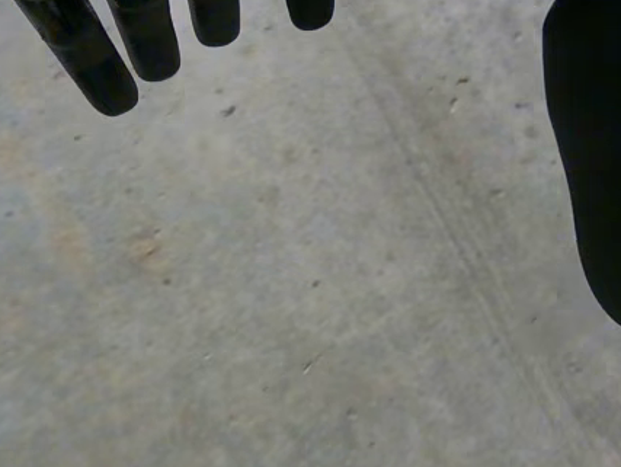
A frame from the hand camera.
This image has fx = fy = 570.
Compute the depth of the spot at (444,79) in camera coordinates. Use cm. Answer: 53.6 cm
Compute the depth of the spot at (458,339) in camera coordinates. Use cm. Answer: 48.4 cm
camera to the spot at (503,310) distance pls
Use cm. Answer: 49.3 cm
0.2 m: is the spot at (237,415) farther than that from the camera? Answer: Yep
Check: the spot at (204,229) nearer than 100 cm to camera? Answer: Yep
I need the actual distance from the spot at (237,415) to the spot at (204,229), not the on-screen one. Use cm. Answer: 15.5 cm
